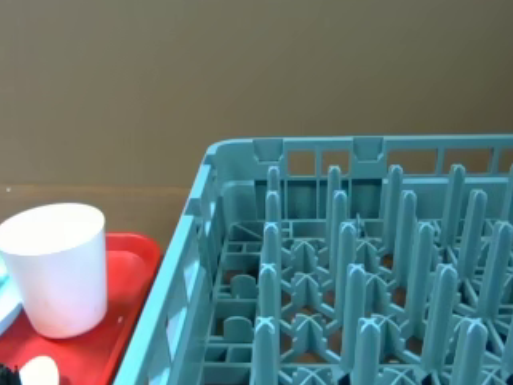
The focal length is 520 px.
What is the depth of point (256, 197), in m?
0.490
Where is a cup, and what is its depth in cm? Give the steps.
Pixel: (50, 240)
Edge pixels: (48, 205), (52, 338)
Size in pixels = √((52 - 48)² + (338 - 205)²) = 133 px
True size ≈ 9.8 cm
Depth = focal length × true size / size in pixels = 520 × 9.8 / 133 = 38.3 cm
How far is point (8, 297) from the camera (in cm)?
39.7
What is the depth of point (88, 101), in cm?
62.6
